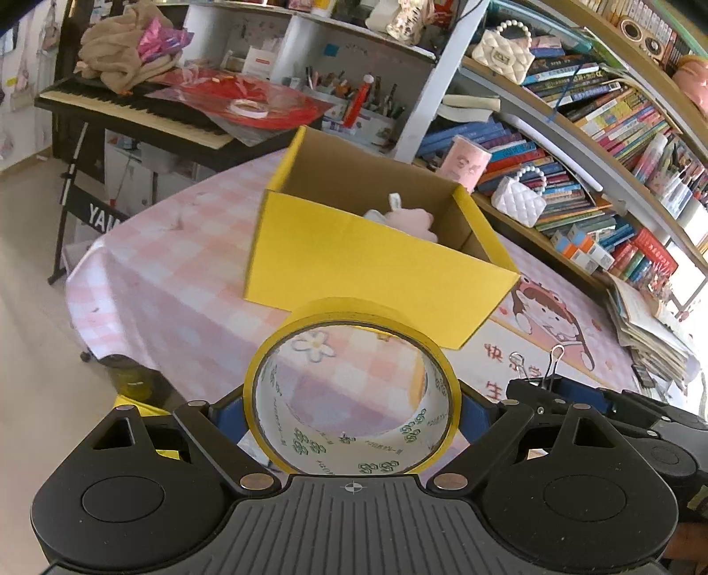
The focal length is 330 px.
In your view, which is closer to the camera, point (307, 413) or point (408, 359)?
point (307, 413)

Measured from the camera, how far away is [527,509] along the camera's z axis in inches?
1.83

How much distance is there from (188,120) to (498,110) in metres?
0.687

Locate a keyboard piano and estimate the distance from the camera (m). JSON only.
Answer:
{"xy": [133, 111], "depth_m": 0.521}

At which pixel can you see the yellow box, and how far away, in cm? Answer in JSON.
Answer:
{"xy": [354, 266], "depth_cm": 27.6}

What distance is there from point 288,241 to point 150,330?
197mm

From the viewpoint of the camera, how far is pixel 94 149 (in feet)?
4.102

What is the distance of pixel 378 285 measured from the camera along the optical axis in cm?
29.2

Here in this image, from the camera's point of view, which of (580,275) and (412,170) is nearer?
(412,170)

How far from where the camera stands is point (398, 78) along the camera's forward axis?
0.811 m

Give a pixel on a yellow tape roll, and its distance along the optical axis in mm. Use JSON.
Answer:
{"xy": [341, 314], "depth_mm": 110}

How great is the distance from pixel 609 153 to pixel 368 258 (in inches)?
27.70

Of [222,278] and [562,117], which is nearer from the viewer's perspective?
[222,278]

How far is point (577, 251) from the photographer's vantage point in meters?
0.703

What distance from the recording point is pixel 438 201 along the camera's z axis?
0.452 metres

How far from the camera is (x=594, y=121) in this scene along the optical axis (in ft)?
1.804

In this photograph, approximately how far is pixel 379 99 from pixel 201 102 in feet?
1.661

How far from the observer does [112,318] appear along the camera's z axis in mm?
348

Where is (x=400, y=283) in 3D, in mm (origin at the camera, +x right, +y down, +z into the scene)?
(40, -19, 290)

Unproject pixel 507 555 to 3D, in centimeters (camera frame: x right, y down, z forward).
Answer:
(2.5, 4.0, 3.8)
